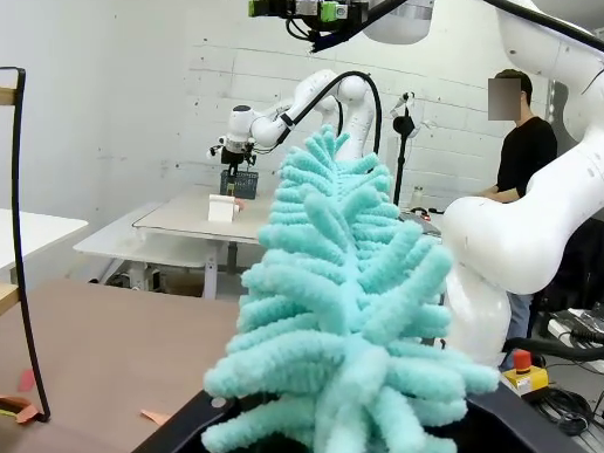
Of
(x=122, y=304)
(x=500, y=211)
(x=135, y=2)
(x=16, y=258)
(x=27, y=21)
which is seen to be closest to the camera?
(x=16, y=258)

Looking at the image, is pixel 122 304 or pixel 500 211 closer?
pixel 500 211

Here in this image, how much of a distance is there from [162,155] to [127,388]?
9.413 ft

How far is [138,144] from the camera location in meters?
3.057

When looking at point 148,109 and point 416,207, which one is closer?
point 416,207

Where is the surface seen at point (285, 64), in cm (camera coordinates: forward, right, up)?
(306.3, -13.8, 123.3)

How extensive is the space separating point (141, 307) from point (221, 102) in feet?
8.657

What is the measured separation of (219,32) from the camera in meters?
2.953

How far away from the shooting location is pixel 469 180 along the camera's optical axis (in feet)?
11.042

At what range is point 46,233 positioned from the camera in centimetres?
109.6

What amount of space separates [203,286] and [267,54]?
78.17 inches

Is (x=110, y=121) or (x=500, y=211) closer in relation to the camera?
(x=500, y=211)

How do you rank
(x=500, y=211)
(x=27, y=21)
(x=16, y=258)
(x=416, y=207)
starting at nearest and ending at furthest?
(x=16, y=258) < (x=500, y=211) < (x=27, y=21) < (x=416, y=207)

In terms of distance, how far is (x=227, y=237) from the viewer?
1545 millimetres

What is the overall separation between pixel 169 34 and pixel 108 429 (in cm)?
313.9

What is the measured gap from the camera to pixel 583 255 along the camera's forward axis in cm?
211.0

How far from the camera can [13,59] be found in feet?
5.281

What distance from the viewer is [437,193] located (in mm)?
3365

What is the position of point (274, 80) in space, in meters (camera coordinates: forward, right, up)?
(3.078, -0.217, 1.113)

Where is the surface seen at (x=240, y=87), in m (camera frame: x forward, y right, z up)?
(3.063, -0.473, 1.055)

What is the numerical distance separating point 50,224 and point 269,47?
2344 millimetres

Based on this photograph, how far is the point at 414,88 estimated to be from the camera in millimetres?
3171

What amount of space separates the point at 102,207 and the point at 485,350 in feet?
10.280
